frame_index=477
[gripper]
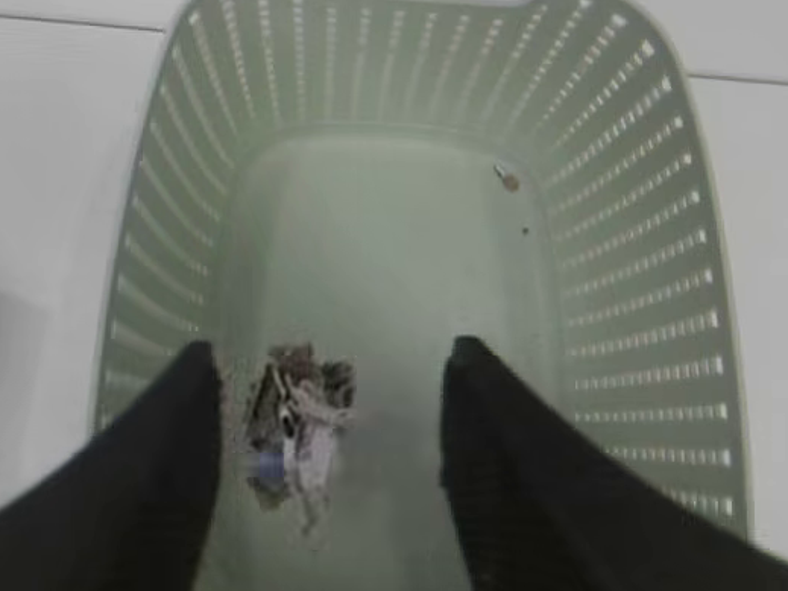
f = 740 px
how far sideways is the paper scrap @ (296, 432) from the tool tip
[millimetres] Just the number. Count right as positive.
-10
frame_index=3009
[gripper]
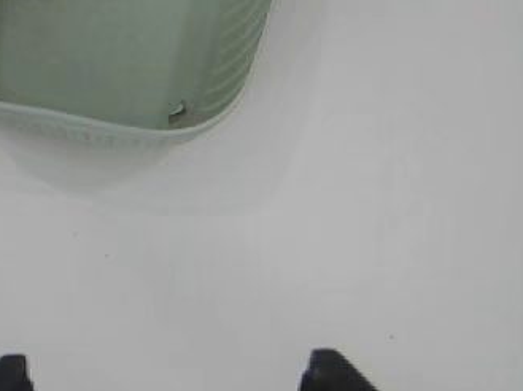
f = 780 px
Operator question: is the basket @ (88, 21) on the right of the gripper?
no
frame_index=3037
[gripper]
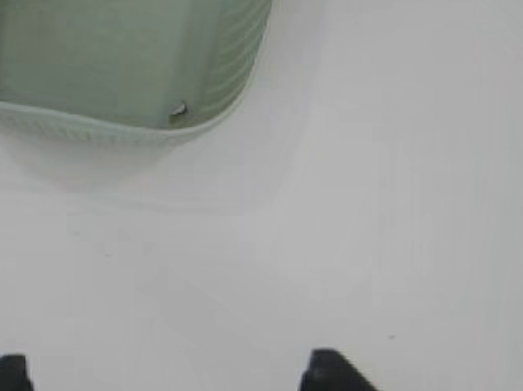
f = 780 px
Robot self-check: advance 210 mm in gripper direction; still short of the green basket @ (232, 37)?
yes
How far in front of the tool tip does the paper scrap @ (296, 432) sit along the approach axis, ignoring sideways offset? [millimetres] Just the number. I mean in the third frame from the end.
107
